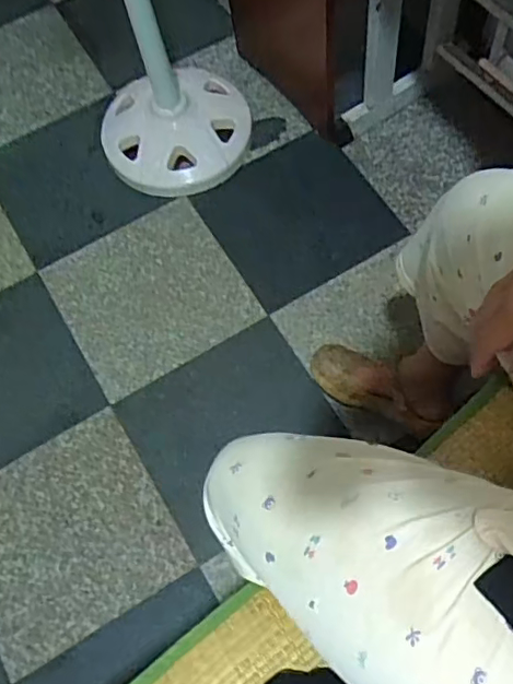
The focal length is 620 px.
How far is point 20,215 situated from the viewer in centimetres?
119.9

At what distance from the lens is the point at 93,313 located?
111.2cm

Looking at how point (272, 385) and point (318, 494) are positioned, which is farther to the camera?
point (272, 385)

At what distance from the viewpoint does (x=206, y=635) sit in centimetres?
45.2

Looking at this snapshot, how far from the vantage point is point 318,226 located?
3.751 feet

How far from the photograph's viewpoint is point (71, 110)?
4.281 ft

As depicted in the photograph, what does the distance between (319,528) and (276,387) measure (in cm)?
63.0

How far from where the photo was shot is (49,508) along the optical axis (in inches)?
38.43

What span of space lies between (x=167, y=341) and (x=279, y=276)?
23.0 cm

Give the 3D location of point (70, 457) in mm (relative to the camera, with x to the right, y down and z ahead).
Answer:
(-295, 187, 1005)

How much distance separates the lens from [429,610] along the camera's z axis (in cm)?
33.9

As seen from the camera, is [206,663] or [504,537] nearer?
[504,537]

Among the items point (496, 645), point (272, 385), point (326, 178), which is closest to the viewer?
point (496, 645)

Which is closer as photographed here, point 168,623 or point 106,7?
point 168,623

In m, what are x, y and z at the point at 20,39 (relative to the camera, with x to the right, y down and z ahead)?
(-0.466, -0.599, 1.328)

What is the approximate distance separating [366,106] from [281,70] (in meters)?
0.181

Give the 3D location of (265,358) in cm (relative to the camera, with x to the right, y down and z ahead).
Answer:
(1.7, 3.1, 105.2)

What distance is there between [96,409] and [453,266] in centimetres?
66.8

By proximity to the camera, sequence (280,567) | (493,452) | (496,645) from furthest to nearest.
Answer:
(493,452) → (280,567) → (496,645)

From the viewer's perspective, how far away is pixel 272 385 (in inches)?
40.27

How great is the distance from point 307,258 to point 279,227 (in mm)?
78

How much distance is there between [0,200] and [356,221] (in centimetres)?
66.2

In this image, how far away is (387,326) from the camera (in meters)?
1.055
